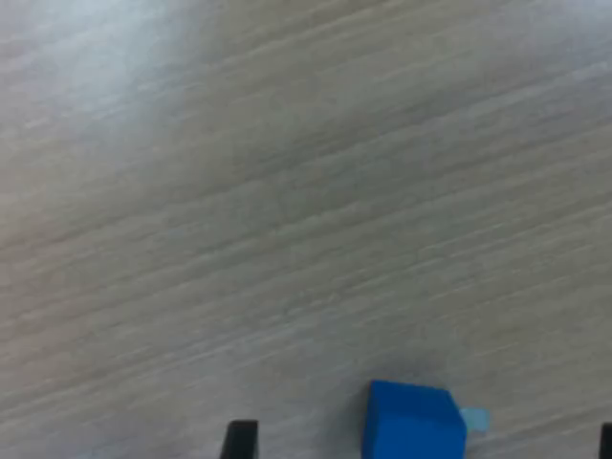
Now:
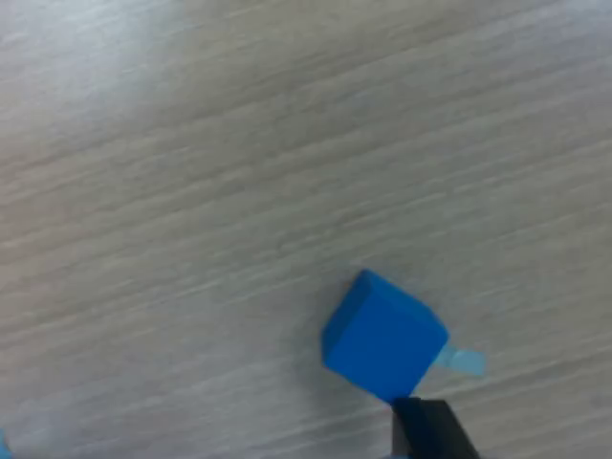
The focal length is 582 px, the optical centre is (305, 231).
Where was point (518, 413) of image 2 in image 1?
out of view
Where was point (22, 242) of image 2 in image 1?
[42, 314]
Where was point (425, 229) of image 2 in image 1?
[423, 293]
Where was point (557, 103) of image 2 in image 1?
[545, 173]
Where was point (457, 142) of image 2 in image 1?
[451, 211]
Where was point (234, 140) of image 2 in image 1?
[241, 214]
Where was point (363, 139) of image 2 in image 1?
[362, 210]
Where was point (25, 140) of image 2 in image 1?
[45, 219]
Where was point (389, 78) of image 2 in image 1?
[385, 154]
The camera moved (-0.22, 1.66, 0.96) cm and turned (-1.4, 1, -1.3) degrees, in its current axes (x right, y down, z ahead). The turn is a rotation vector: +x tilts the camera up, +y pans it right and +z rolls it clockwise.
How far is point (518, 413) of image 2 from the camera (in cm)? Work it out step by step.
Match in image 1: out of view, so can't triangulate
Depth ≈ 18.9 cm
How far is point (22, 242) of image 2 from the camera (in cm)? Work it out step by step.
Match in image 1: (42, 314)
Lens distortion: small
Without the rotation = (42, 314) rotated by (1.4, -1, 1.3) degrees = (29, 294)
Disparity in y = 294 − 242 = 52 px
Pixels from centre = 294 − 231 = 63 px
Depth = (focal length × move down − pixels from centre × move ahead) / disparity = (582 × 1.66 − 63 × 0.96) / 52 = (966.12 − 60.48) / 52 = 905.64 / 52 = 17.4 cm
